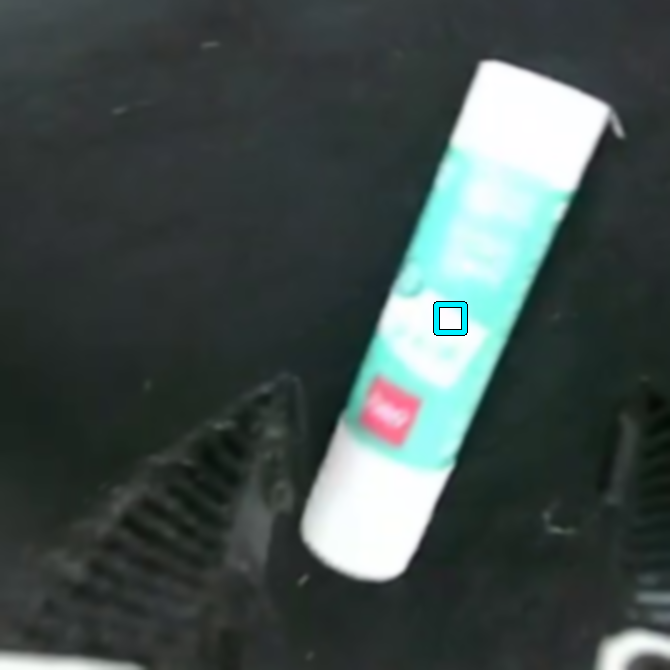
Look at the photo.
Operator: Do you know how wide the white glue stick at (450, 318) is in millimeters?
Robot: 20 millimetres
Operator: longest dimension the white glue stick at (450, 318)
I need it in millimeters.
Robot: 87 millimetres
